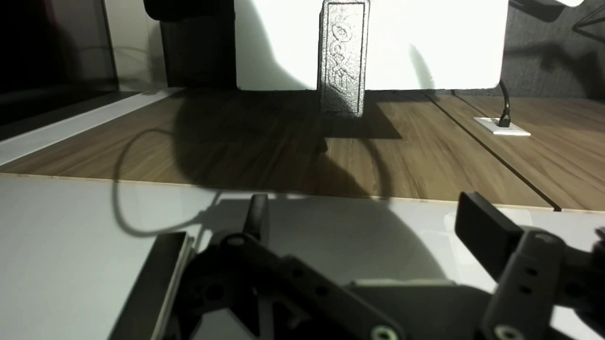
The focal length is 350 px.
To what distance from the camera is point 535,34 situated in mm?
1173

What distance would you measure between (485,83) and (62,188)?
61.3cm

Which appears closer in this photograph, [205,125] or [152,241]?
[152,241]

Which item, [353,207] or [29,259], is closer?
[29,259]

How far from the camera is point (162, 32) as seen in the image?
53.02 inches

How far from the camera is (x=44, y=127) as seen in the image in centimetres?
88.0

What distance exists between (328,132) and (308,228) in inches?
16.57

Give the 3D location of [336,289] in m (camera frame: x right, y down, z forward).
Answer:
(0.009, 0.029, 0.086)

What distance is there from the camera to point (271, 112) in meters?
1.026

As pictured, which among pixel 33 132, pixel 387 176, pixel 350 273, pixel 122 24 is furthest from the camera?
pixel 122 24

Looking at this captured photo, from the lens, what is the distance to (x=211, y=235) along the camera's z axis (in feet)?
1.399

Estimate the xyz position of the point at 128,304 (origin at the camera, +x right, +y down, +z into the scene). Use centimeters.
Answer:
(-4.3, 3.3, 8.6)

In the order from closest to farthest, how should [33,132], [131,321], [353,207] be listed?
1. [131,321]
2. [353,207]
3. [33,132]

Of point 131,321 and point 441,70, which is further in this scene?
point 441,70

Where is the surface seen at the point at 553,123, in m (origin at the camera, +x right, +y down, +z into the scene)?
(0.664, -0.125, 0.917)

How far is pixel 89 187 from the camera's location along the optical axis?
0.551 m

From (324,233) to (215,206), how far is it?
0.167 metres

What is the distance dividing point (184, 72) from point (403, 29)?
118.6 centimetres

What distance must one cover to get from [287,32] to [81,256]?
34.7 cm

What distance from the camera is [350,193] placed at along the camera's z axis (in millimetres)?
535

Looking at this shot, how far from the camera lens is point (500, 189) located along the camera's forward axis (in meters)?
0.548

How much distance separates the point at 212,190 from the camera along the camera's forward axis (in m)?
0.548

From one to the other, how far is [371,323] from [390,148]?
681mm
